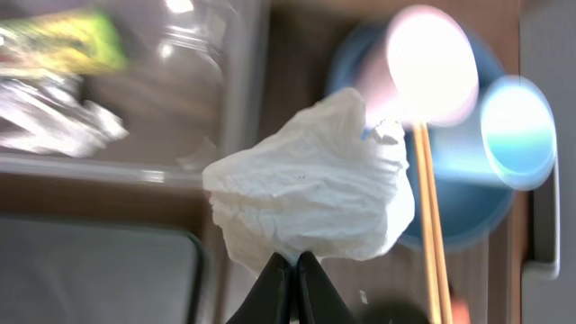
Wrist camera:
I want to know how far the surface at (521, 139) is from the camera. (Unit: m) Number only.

0.243

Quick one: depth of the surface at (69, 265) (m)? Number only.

0.209

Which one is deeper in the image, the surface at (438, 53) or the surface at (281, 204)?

surface at (438, 53)

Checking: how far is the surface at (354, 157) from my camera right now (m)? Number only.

0.096

